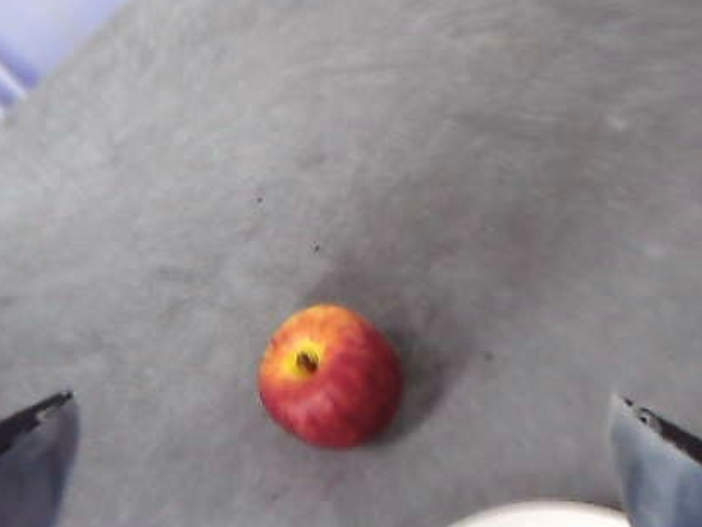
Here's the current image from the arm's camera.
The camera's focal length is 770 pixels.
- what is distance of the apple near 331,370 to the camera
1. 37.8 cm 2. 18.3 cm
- 1
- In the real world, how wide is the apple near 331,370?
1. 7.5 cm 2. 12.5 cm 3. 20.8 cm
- 1
